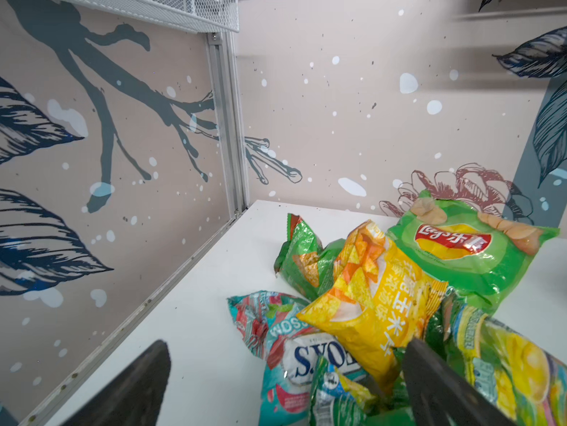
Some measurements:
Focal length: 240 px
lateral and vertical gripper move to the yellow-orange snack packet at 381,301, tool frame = 3.4 inches to the right; 3.0 inches down
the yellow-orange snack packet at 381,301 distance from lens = 8.5 inches
